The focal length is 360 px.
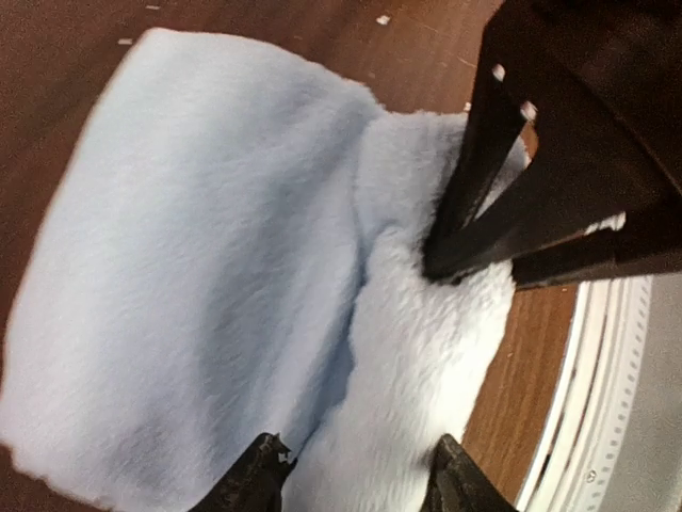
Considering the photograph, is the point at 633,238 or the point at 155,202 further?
the point at 155,202

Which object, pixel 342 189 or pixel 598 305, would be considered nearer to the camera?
pixel 342 189

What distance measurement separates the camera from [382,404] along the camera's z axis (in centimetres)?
9.2

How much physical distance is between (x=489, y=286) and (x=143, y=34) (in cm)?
16.4

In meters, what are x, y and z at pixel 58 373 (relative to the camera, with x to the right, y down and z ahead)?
(-0.098, 0.036, 0.090)

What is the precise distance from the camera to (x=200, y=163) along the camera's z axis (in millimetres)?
116

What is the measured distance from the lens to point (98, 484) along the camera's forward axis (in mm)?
89

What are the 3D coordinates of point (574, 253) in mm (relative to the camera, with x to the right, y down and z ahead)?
(63, -4, 88)

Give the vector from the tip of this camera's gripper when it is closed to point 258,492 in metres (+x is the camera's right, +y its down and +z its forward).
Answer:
(-0.023, 0.000, -0.022)

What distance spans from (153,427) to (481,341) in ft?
0.358

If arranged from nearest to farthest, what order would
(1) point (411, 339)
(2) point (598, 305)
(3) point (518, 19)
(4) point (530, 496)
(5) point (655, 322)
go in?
(3) point (518, 19) < (1) point (411, 339) < (4) point (530, 496) < (2) point (598, 305) < (5) point (655, 322)

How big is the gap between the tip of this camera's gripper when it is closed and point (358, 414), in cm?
1.2

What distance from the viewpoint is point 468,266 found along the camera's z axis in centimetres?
9.4

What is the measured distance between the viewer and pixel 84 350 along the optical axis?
9.5cm

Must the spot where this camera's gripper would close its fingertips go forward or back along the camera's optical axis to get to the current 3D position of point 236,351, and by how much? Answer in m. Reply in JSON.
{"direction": "forward", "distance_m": 0.022}

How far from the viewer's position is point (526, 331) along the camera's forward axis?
6.88 inches

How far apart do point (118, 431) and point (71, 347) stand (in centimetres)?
3.2

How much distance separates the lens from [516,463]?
166 millimetres

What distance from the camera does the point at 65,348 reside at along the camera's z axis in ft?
0.301

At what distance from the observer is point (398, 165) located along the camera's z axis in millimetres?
117

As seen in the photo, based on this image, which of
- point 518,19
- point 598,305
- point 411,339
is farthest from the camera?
point 598,305

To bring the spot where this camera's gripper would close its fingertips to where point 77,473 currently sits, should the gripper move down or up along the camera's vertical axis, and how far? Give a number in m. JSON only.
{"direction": "down", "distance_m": 0.019}

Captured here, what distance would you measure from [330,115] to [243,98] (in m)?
0.035

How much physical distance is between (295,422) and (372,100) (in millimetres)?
135

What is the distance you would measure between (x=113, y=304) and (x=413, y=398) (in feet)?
0.321

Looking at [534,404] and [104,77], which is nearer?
[104,77]

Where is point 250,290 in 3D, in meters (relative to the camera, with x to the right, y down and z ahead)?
(-0.034, 0.008, 0.119)
